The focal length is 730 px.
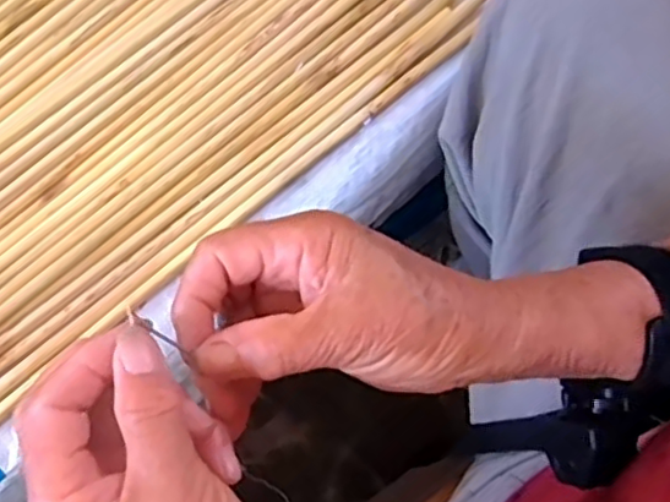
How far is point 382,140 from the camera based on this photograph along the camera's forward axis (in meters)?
0.493

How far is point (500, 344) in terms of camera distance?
0.879 ft

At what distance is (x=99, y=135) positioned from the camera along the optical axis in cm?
46.7

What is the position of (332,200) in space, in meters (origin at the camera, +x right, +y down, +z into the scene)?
(-0.005, -0.032, 0.484)

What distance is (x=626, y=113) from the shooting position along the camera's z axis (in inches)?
15.88

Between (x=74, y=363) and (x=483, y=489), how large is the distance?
0.245 m

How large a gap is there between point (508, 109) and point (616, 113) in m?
0.059

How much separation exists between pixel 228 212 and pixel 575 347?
24.7 cm

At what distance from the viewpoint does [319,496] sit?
2.308ft

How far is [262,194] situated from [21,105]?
0.169 m

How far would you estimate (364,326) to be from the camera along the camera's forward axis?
24.8 cm

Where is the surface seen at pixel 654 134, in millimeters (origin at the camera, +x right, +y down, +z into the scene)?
(160, -58, 403)

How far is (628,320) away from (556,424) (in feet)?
0.219

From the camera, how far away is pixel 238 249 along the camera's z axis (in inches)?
10.10

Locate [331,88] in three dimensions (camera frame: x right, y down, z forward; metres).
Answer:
(-0.006, -0.106, 0.492)

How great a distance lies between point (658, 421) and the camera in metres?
0.323

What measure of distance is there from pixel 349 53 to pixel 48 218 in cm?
22.7

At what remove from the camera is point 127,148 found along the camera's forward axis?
46.5cm
